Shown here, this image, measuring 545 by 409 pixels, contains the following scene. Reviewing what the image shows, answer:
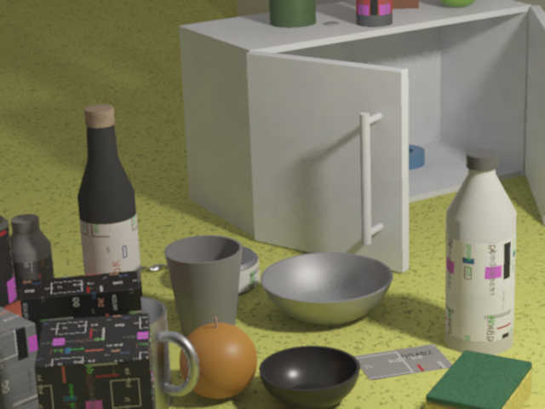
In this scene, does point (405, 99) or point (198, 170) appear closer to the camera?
point (405, 99)

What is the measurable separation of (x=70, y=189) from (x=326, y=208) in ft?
1.522

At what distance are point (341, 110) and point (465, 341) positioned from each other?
32.5 cm

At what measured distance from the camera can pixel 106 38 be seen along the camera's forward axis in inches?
110.28

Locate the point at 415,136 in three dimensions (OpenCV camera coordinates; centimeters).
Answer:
(21.4, -10.1, 192.8)

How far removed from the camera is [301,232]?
5.072ft

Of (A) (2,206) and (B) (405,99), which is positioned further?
(A) (2,206)

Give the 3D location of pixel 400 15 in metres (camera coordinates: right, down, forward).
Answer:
(0.167, -0.247, 1.692)

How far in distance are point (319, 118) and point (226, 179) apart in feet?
0.694

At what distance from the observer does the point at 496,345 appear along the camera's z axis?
127.2 cm

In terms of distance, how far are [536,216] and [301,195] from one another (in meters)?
0.323

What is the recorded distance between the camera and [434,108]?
1932 millimetres

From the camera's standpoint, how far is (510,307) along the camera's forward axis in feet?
4.170

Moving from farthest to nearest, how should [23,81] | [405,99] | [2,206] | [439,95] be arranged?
[23,81]
[439,95]
[2,206]
[405,99]

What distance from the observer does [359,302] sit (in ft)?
4.314

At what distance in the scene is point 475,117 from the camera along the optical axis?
6.126 ft

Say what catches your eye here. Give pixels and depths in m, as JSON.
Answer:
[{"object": "bowl", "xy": [327, 286], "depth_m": 1.425}, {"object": "bottle", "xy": [106, 201], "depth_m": 1.328}]

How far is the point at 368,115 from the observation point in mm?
1403
